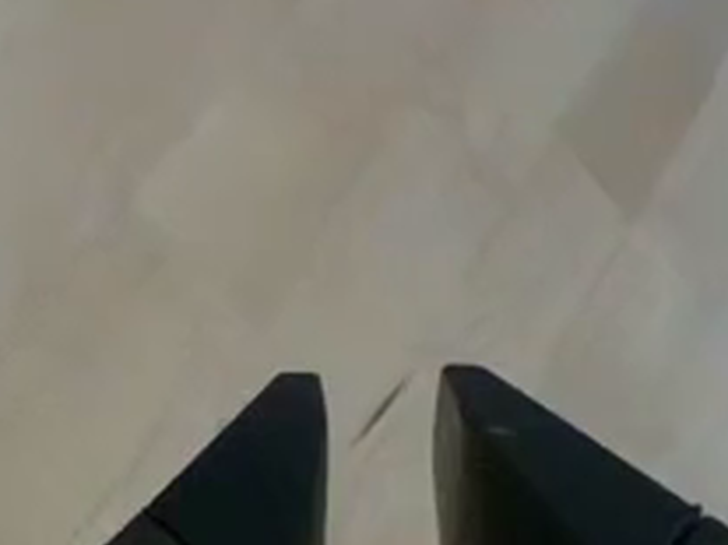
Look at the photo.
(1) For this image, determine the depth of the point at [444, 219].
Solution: about 36.3 centimeters
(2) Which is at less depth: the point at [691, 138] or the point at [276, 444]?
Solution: the point at [276, 444]
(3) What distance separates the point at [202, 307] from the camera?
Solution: about 30.6 centimeters
